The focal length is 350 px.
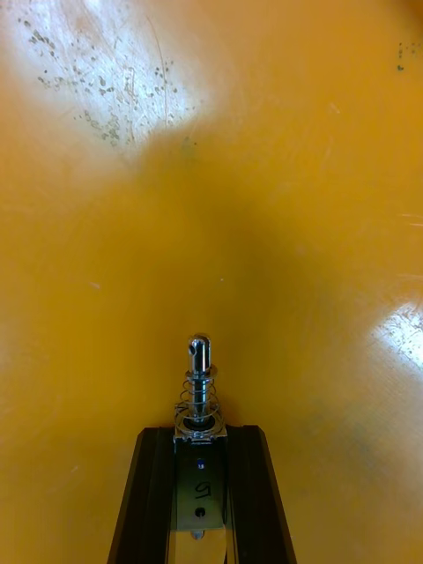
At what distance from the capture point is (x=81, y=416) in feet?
0.328

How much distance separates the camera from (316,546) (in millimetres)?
118

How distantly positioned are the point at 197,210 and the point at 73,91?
4.0 centimetres

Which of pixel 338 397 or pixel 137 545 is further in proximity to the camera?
pixel 338 397

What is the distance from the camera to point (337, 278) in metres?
0.096

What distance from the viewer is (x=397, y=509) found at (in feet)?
0.384

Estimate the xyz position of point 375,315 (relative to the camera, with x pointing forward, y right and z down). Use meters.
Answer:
(0.099, 0.050, 0.012)

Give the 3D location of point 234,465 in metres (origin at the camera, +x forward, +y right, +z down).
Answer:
(0.084, 0.008, 0.047)

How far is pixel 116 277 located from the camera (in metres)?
0.091

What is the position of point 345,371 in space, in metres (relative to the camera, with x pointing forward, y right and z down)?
(0.103, 0.042, 0.029)

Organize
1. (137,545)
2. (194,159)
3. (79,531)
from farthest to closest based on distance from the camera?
(79,531) → (194,159) → (137,545)

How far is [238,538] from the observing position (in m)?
0.066

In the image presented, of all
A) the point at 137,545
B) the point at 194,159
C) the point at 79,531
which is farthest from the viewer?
the point at 79,531

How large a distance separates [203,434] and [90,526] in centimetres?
5.5

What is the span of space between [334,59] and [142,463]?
0.110 metres

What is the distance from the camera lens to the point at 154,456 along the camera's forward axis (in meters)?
0.088

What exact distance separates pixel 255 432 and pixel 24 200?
3.36 inches

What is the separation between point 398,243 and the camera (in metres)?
0.095

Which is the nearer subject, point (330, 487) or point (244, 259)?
point (244, 259)

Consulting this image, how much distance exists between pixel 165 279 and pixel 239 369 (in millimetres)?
34

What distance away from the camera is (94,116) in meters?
0.082

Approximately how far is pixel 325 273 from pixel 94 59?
0.079 metres
